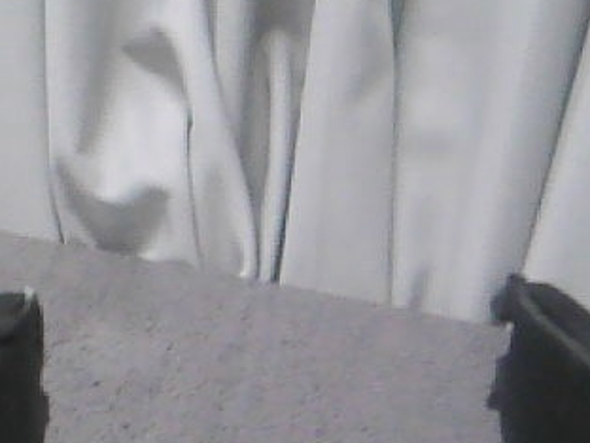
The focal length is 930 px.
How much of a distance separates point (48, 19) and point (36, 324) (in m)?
0.53

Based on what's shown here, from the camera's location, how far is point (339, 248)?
0.65m

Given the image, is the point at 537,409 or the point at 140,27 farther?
the point at 140,27

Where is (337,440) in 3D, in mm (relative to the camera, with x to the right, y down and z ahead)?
(22, 114, 508)

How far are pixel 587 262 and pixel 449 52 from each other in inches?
6.35

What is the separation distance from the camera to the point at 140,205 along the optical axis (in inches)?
26.08

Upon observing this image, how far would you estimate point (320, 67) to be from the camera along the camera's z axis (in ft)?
1.93

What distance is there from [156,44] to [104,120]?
6.5 centimetres

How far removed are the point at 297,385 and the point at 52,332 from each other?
15.4 centimetres

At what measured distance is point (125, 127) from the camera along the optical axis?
652 mm

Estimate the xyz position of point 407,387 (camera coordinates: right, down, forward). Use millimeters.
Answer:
(66, 97, 567)

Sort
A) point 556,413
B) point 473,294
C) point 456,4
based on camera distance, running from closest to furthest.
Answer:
1. point 556,413
2. point 456,4
3. point 473,294

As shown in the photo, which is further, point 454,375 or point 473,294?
point 473,294

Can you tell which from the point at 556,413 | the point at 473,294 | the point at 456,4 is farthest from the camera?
the point at 473,294

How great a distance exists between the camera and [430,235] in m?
0.64

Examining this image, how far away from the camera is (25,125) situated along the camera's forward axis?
637 millimetres

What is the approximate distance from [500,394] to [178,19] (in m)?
0.54

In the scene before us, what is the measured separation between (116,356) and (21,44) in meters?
0.22

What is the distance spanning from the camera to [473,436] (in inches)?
20.81

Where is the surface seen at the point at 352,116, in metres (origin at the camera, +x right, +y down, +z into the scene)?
(0.038, -0.068, 0.605)

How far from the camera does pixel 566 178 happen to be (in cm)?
59.7

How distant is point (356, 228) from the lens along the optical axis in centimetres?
64.5
